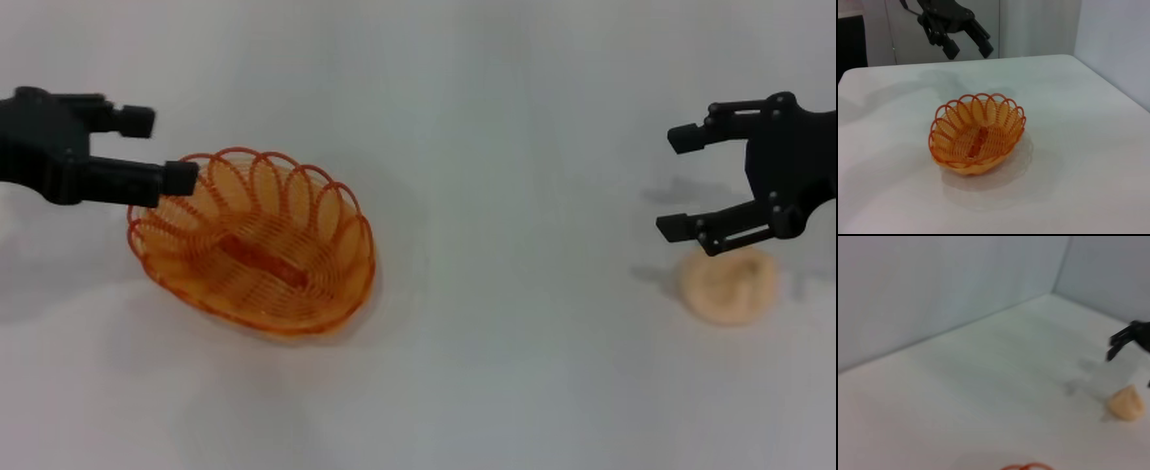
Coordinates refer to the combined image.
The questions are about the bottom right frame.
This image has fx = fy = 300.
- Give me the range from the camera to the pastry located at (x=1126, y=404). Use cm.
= 47.0
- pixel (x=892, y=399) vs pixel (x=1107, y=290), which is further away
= pixel (x=1107, y=290)
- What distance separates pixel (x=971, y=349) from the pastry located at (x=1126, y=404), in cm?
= 28.2
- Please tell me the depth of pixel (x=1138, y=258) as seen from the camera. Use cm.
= 79.4
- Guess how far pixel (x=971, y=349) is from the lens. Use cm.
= 56.9
